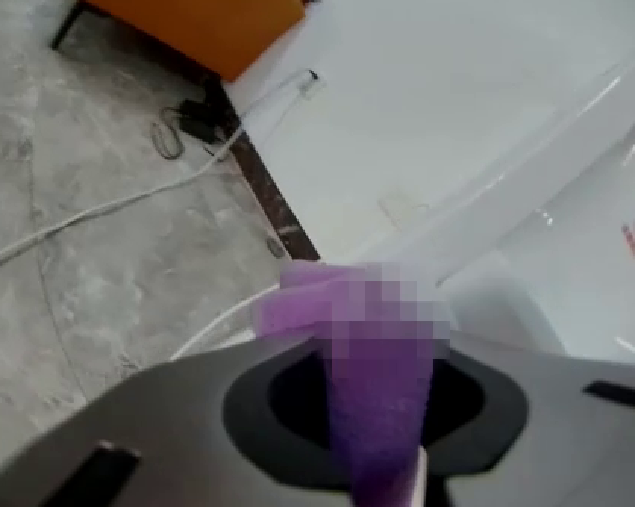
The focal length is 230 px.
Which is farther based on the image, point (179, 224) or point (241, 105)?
point (241, 105)

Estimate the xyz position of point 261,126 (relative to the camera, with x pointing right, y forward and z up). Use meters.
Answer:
(-0.212, 0.727, 0.429)

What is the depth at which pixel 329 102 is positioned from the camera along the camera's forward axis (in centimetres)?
60.2

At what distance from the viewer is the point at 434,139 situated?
496mm

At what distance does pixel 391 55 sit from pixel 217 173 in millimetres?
655

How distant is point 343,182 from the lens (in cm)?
63.2

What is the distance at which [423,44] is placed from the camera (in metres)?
0.439

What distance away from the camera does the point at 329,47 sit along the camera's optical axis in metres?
0.564

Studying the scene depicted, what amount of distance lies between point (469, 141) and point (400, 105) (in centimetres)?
21.8

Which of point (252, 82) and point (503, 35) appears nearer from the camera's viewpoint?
point (503, 35)

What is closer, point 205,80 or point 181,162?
point 181,162

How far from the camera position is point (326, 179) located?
2.143 ft

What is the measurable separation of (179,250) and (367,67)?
0.696 m

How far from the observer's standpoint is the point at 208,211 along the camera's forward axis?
23.73 inches

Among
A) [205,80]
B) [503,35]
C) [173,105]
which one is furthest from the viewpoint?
[205,80]

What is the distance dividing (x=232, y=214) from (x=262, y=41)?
2.085 ft

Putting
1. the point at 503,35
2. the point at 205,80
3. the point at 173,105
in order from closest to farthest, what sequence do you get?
1. the point at 503,35
2. the point at 173,105
3. the point at 205,80

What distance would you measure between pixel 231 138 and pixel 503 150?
910mm

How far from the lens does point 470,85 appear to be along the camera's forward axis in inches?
16.34

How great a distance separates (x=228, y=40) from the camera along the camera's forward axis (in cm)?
56.2

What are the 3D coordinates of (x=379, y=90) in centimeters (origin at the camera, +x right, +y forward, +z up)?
(15.9, 52.9, 46.6)

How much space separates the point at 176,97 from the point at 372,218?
2.656 feet

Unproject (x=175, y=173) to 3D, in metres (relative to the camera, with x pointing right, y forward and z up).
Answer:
(-0.388, 0.565, 0.195)
